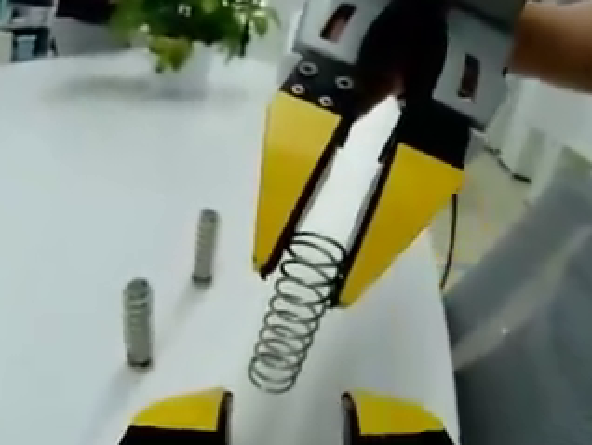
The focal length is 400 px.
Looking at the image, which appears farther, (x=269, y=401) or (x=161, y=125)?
(x=161, y=125)

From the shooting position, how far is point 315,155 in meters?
0.103

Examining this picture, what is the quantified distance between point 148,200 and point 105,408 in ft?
0.793

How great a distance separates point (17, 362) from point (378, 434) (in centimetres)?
20.1

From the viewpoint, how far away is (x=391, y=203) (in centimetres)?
9.9

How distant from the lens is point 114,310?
234 mm

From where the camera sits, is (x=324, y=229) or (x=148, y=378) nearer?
(x=148, y=378)

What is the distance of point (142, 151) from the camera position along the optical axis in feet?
1.604

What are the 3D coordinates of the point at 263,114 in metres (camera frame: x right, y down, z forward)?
(-0.069, -0.228, 0.811)

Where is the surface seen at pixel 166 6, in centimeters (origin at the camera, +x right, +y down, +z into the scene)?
(-26.9, -44.5, 69.8)

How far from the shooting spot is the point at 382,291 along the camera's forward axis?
0.322 m

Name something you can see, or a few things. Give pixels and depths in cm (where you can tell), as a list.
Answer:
- potted plant (187,8): 71.0 cm
- spring (296,308)

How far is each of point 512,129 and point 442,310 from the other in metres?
4.733

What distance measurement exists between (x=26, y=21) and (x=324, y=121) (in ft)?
17.718

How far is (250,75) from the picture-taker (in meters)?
1.330

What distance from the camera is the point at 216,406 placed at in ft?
0.306

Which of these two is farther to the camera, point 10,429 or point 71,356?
point 71,356

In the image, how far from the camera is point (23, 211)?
302 mm
